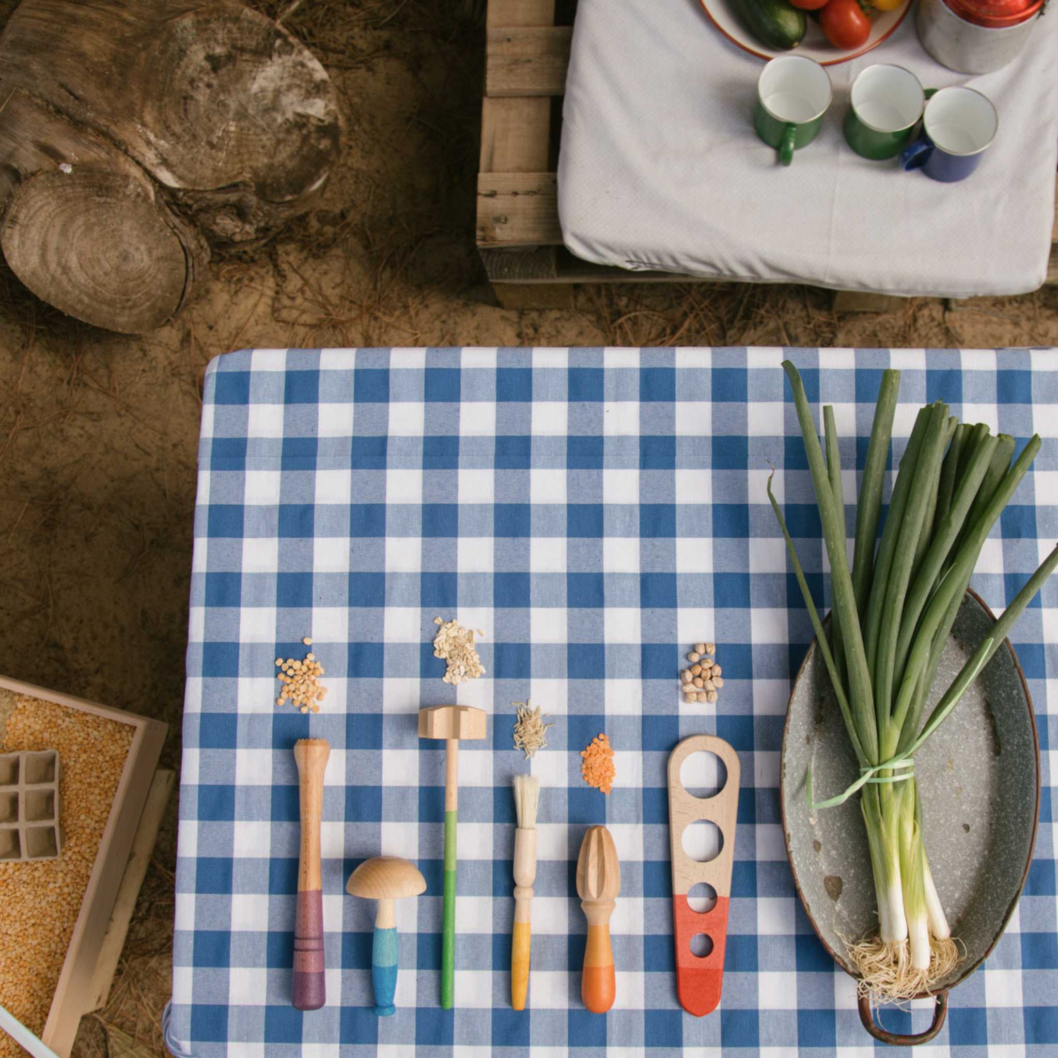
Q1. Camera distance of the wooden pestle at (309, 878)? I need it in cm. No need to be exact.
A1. 95

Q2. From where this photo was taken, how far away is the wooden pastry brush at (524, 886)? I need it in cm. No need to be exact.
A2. 95

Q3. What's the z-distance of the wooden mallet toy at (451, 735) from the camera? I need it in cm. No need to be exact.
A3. 95

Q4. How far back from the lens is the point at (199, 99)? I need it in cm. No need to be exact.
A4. 131

